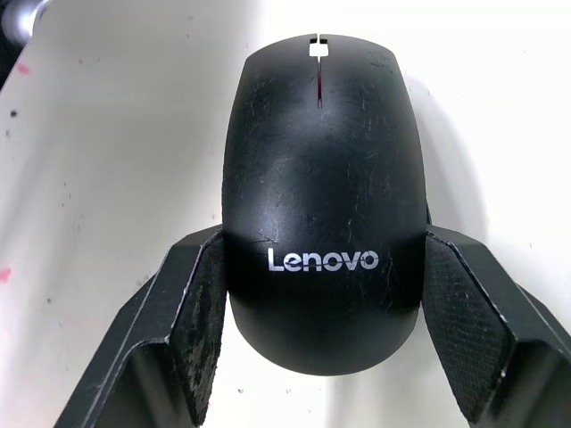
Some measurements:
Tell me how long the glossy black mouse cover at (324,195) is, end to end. 9.8 centimetres.
